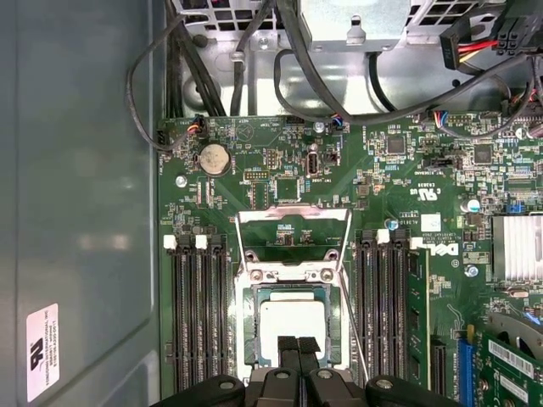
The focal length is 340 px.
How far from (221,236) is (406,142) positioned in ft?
0.457

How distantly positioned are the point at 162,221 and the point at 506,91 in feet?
0.810

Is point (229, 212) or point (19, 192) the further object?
point (229, 212)

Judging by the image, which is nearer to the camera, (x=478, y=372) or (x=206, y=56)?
(x=478, y=372)

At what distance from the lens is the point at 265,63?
0.243m

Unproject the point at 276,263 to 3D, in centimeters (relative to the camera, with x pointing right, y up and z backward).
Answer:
(0.4, -3.5, -21.4)

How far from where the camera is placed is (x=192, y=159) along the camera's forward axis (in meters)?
0.230

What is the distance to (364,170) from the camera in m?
0.227

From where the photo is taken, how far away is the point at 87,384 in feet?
0.486

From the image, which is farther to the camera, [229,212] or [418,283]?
[229,212]

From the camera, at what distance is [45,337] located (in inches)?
4.82

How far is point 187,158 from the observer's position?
0.230m

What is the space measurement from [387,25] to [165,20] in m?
0.158

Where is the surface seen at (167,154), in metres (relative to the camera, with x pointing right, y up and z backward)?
(-0.070, 0.037, -0.231)

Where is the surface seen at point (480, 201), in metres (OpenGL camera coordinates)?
(0.141, 0.005, -0.224)

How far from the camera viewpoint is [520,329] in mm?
174

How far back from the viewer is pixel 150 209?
0.224 metres

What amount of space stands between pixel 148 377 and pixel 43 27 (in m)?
0.206

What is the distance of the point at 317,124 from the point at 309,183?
0.133 ft

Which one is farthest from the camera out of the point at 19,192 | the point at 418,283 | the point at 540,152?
the point at 540,152

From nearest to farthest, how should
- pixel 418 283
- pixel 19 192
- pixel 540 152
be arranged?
1. pixel 19 192
2. pixel 418 283
3. pixel 540 152

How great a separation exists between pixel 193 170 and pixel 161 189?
2.6cm

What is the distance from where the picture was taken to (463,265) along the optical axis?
224mm
